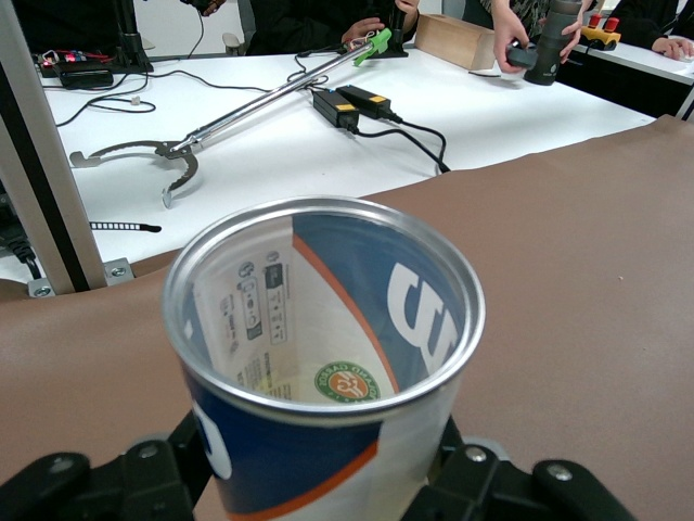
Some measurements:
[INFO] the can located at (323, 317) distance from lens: 15.6 cm
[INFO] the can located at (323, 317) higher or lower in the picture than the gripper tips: higher
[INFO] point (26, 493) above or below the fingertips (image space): below
